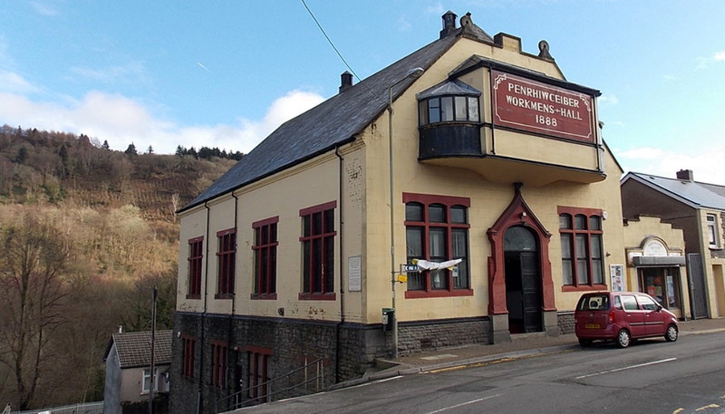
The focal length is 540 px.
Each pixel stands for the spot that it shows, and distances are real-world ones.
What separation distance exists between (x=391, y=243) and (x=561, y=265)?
7865 mm

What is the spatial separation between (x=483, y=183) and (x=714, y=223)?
17320 mm

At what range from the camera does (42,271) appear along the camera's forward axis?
4797cm

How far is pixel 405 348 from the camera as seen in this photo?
15.5m

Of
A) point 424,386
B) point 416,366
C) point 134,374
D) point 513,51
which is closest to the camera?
point 424,386

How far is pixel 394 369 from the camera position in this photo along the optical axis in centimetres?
1339

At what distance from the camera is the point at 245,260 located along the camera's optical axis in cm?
2297

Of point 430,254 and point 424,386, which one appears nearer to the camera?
point 424,386

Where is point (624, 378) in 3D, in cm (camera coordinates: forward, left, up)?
(1082, -524, -342)

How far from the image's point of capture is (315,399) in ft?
37.2

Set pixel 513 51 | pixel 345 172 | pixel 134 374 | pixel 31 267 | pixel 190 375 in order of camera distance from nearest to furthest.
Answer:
1. pixel 345 172
2. pixel 513 51
3. pixel 190 375
4. pixel 134 374
5. pixel 31 267

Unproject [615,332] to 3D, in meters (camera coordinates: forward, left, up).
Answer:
(15.76, -7.37, -3.64)

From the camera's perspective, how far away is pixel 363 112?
19.0m

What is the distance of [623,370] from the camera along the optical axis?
11797 mm

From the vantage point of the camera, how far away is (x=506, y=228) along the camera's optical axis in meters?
18.5

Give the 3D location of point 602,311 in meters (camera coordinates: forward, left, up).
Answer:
(16.09, -7.12, -3.10)

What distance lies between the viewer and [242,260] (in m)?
23.3

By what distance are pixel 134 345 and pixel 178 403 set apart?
10.7 metres

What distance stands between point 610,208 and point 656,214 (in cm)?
928

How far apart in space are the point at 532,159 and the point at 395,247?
216 inches

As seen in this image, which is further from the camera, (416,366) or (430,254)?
(430,254)

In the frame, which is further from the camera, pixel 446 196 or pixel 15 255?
pixel 15 255

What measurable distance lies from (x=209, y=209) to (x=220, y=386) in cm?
867
